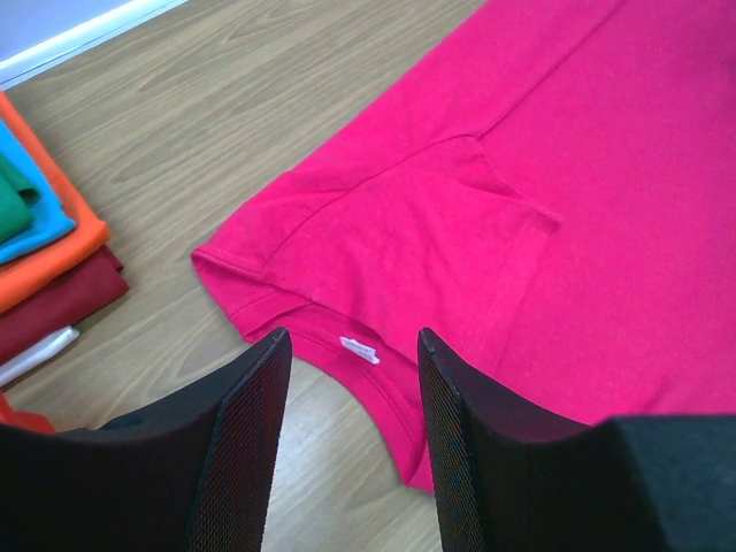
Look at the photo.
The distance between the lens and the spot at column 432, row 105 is 40.1 cm.
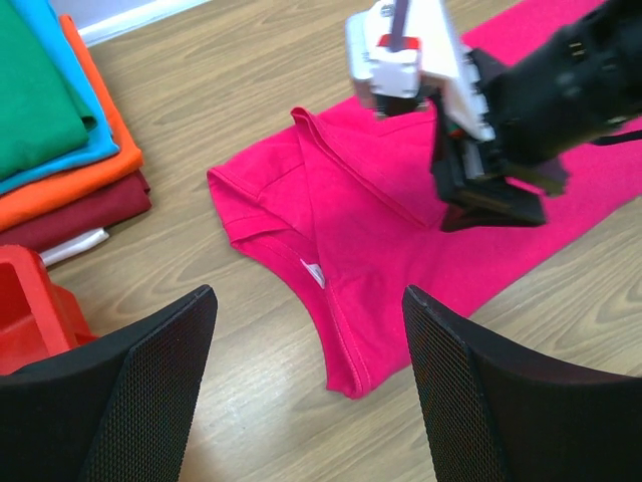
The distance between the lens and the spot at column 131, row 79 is 42.9 cm.
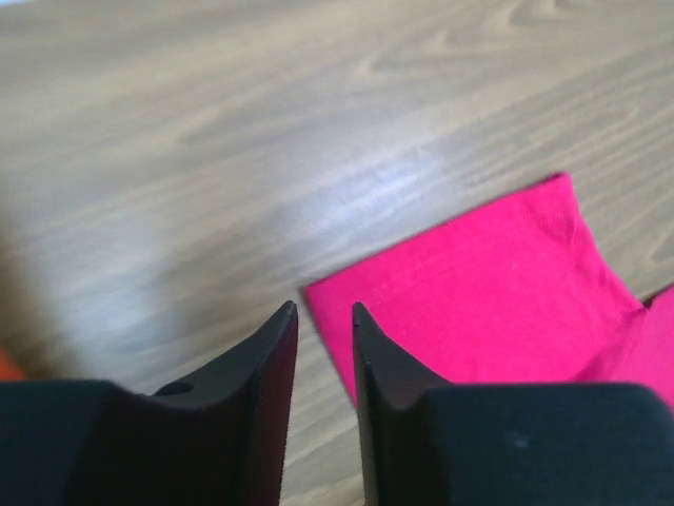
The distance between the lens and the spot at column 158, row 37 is 17.2 cm.
